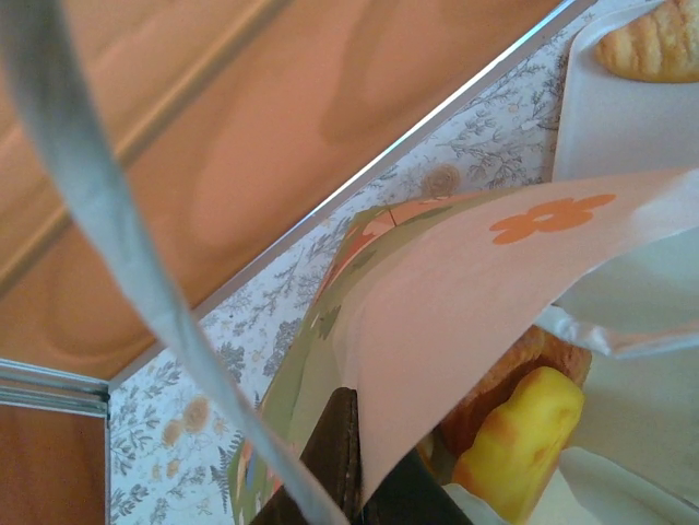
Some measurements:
(1) distance camera the tray at <612, 120>
(in metres)
Solution: Approx. 0.339 meters.
(2) Report the point-to-point distance between the spot at <187, 121> and the tray at <612, 120>. (in metres)
Solution: Approx. 0.370 meters.
(3) Quick one: depth of the spot at <102, 433>? (in metres)
Solution: Approx. 0.604 meters.
(4) Distance of the spot at <370, 38> from the lens? (in metres)
Solution: Approx. 0.406 meters.
(5) Camera distance of the spot at <187, 121>? (in metres)
Solution: Approx. 0.401 meters.
(6) Which would the camera see as farther away: the spot at <556, 31> or the spot at <181, 226>?
Solution: The spot at <181, 226>.
